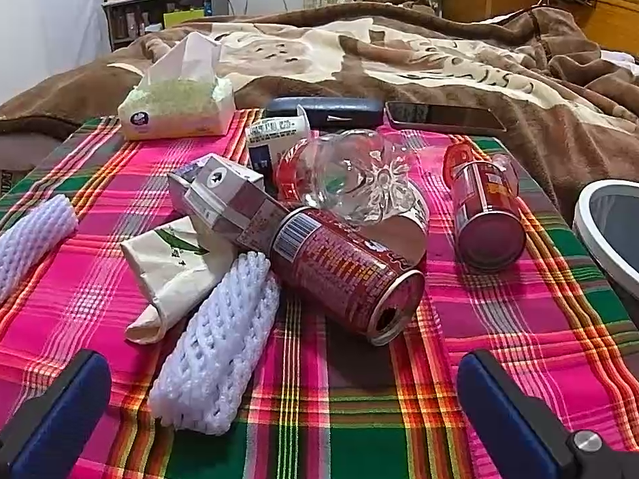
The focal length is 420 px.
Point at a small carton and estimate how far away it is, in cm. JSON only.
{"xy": [222, 196], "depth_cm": 24.7}
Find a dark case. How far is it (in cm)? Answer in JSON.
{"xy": [324, 109], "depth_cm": 49.5}
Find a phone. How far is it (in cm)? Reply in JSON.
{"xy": [443, 114], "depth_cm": 51.5}
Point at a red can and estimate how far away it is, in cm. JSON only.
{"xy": [346, 274], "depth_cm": 21.6}
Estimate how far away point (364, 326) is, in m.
0.21
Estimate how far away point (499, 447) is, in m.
0.08
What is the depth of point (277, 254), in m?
0.25
